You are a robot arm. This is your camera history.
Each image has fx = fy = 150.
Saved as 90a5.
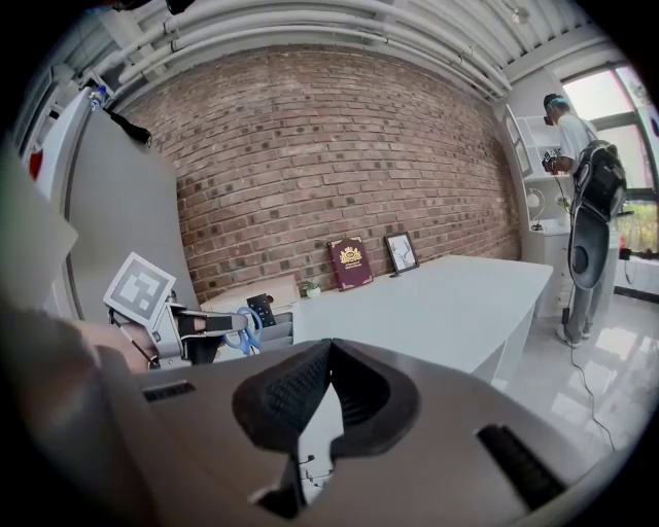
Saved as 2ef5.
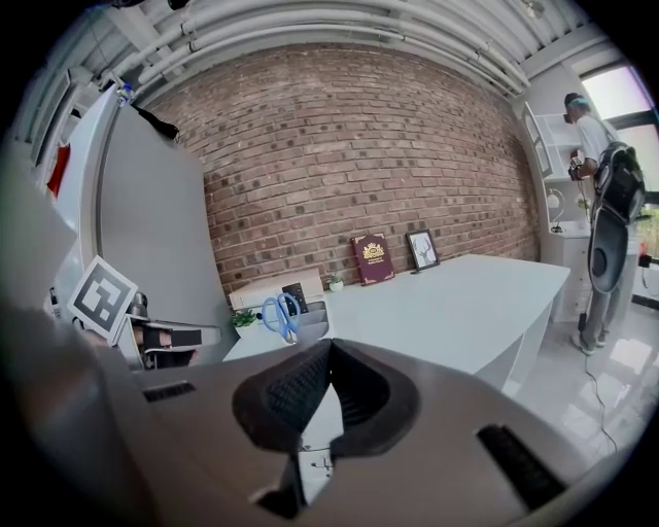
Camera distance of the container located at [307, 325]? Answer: Approx. 28.9 cm.
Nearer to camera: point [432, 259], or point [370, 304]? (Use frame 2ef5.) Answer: Point [370, 304].
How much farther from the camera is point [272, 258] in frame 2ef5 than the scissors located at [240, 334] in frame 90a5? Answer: 50.4 cm.
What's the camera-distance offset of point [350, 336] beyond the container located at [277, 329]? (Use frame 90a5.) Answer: Approx. 7.6 cm.
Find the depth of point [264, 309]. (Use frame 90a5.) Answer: Approx. 30.3 cm.
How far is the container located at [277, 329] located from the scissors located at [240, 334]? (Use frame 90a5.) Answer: Approx. 7.9 cm.
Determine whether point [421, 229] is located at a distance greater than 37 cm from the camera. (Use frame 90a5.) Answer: Yes.
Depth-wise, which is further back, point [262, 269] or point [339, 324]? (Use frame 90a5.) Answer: Point [262, 269].
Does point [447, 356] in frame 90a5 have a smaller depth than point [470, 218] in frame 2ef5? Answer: Yes.
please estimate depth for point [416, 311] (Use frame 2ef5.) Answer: Approx. 40.4 cm.
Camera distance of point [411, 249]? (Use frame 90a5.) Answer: Approx. 79.2 cm.
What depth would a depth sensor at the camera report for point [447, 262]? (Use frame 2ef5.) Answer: Approx. 76.9 cm.
